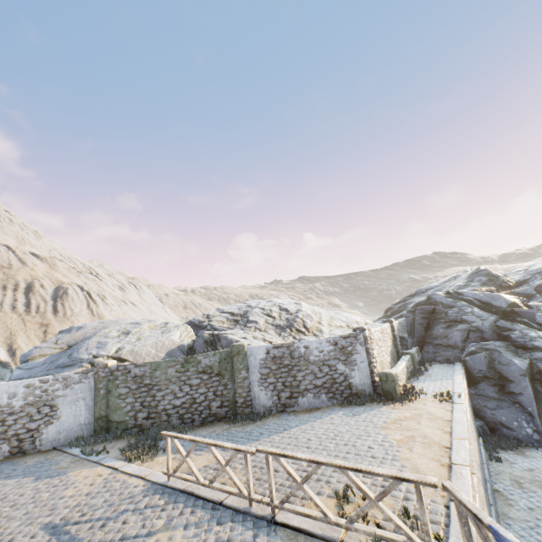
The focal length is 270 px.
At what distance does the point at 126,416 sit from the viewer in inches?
474

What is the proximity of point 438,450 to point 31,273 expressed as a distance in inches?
2101

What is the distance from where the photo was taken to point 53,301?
3681 cm

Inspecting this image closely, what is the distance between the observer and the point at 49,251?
59844 mm

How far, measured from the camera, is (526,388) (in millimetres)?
13648

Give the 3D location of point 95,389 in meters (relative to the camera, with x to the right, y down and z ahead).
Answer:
(-7.94, 5.38, 12.25)

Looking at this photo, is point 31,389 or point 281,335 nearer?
point 31,389

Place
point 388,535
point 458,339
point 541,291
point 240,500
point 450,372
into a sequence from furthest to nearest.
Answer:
point 541,291, point 458,339, point 450,372, point 240,500, point 388,535

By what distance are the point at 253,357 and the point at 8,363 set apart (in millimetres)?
16776

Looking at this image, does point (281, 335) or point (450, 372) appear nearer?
point (450, 372)

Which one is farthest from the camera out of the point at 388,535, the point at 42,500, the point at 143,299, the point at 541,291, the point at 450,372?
the point at 143,299

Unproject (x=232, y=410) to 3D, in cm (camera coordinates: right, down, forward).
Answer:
(-172, 623, 1212)

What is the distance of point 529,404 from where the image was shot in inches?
528

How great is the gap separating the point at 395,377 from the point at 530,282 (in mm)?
21444

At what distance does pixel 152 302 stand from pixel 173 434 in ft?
244

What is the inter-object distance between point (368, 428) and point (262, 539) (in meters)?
5.42

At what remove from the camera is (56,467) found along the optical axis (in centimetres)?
952

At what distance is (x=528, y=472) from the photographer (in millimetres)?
10953

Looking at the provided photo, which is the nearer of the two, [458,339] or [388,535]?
[388,535]

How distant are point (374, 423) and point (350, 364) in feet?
10.2

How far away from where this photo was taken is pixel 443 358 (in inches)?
700

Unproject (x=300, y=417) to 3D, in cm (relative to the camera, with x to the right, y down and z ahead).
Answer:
(121, 605, 1123)

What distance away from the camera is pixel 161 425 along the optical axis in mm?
11922
